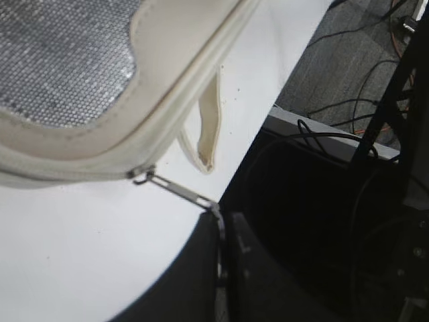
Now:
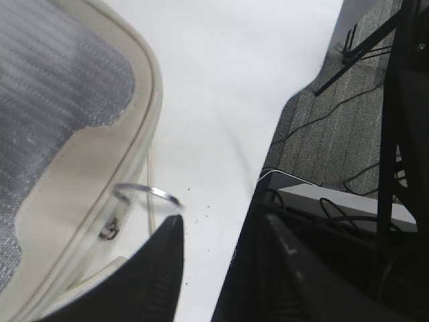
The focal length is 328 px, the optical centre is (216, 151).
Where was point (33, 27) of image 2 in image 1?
out of view
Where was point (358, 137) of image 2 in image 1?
[344, 61]
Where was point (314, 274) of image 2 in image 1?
on the gripper
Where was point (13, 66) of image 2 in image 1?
out of view
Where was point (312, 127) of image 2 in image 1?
hidden
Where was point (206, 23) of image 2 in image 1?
out of view
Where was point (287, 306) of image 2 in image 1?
on the gripper
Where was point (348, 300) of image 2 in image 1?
on the gripper
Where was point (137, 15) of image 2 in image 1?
out of view
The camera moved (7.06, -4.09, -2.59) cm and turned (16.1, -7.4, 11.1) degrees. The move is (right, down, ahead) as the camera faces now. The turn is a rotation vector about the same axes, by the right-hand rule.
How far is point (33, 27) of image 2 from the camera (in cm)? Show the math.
Same point in image 1: out of view, so can't triangulate
Estimated depth ≈ 29.3 cm
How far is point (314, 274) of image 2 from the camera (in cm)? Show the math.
Same point in image 1: it moves with the camera, so can't triangulate
Estimated depth ≈ 7.9 cm
